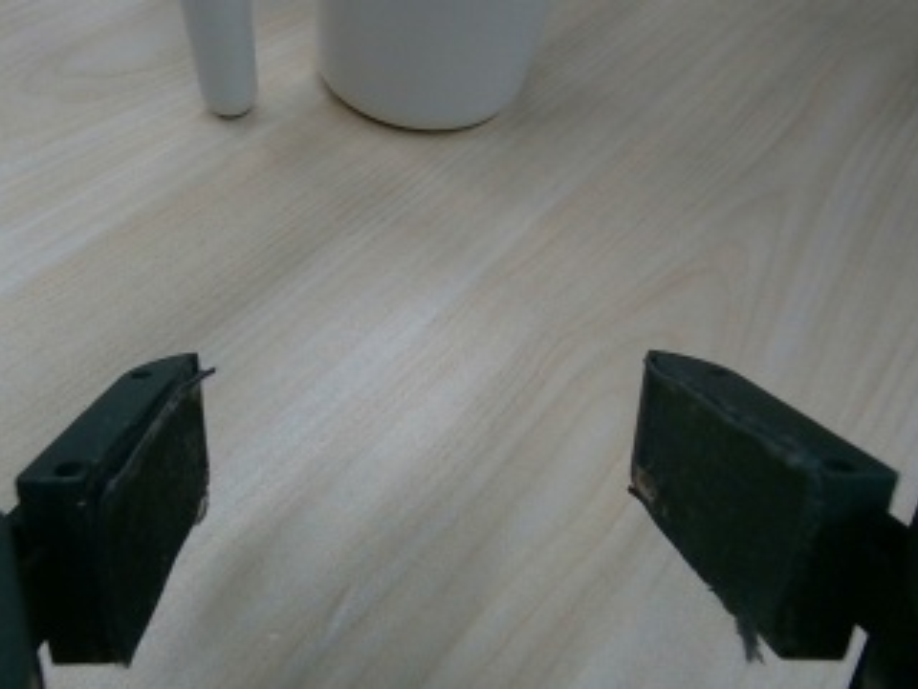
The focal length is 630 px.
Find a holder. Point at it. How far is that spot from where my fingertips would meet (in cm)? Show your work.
Where the fingertips would meet: at (426, 386), depth ≈ 11.4 cm
Holder: at (222, 53), depth ≈ 17.4 cm
Ahead = object depth − fingertip depth = 17.4 − 11.4 = 6.0 cm
Right of the fingertips ≈ -5.2 cm
Down from the fingertips ≈ -9.0 cm
Distance = √(ahead² + right² + down²) = √(6.0² + (-5.2)² + (-9.0)²) = 12.0 cm
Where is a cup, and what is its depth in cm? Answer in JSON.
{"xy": [431, 55], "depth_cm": 17.7}
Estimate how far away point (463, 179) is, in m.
0.186
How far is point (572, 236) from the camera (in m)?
0.176
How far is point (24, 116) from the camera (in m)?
0.188
